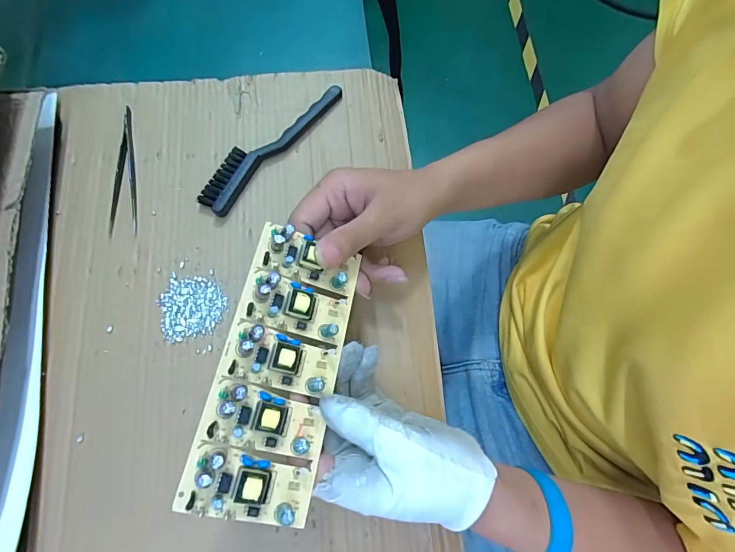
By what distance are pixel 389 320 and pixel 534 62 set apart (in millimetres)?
1370

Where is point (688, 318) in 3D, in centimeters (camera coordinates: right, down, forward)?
(18.7, 2.5, 23.7)

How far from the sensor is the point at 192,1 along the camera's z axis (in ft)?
1.487

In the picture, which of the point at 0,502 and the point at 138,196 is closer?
the point at 0,502

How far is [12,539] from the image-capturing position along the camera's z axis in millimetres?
270

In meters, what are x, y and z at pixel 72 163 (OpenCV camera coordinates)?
(-0.273, -0.104, 0.376)

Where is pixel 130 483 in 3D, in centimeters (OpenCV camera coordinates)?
(-17.5, 15.3, 29.9)

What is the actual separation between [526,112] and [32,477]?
1.525 meters

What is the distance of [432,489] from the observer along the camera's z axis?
0.781 feet

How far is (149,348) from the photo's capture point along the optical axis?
0.327 meters

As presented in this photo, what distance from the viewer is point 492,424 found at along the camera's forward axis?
0.470 m

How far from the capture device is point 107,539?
286mm

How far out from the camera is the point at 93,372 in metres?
0.318

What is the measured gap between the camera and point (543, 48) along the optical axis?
54.20 inches

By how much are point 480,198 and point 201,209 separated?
9.95 inches

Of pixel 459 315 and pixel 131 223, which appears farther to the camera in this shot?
pixel 459 315

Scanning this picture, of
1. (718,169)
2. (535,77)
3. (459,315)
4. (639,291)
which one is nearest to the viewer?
(718,169)

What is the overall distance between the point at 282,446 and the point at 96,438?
16.6 cm

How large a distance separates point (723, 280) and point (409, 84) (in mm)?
1322

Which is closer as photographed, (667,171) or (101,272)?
(667,171)

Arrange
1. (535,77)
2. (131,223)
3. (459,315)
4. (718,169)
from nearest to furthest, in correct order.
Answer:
1. (718,169)
2. (131,223)
3. (459,315)
4. (535,77)

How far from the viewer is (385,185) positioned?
29.5 cm

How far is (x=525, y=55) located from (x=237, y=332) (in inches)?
58.07
